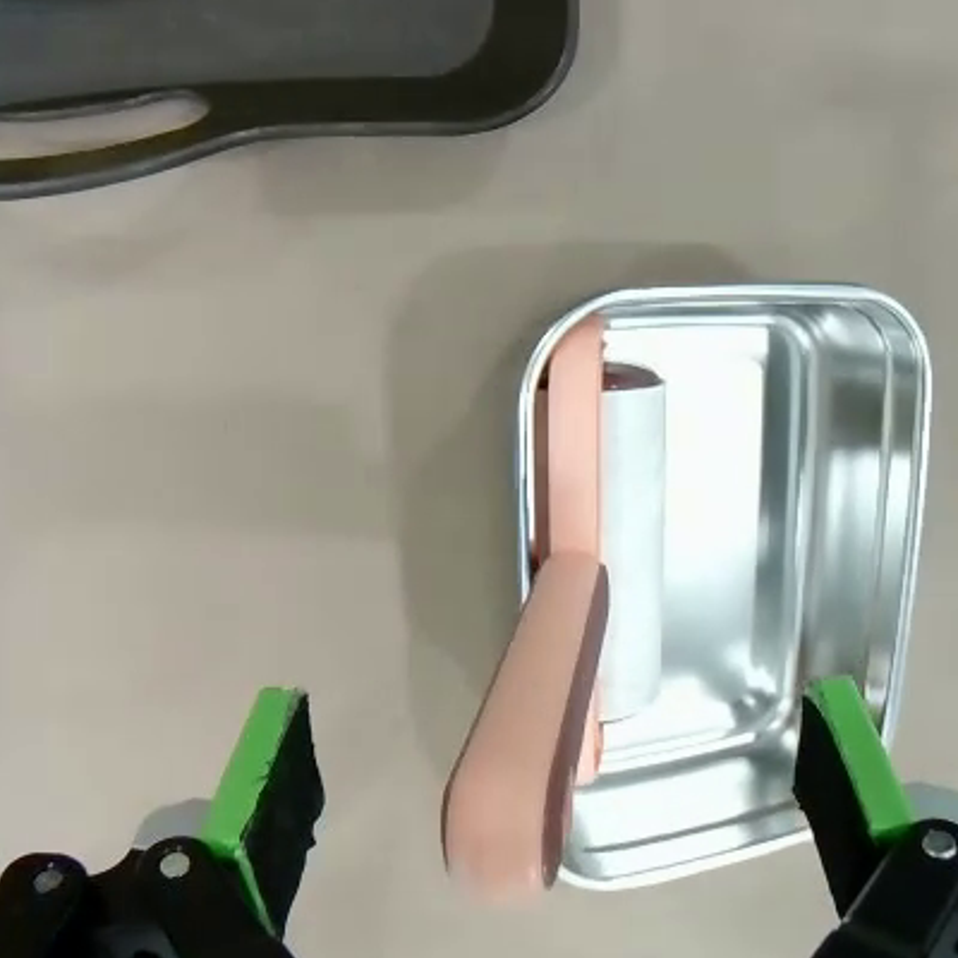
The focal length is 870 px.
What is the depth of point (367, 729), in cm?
28.2
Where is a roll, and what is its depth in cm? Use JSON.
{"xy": [633, 391], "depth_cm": 23.1}
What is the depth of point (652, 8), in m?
0.253
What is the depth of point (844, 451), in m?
0.285
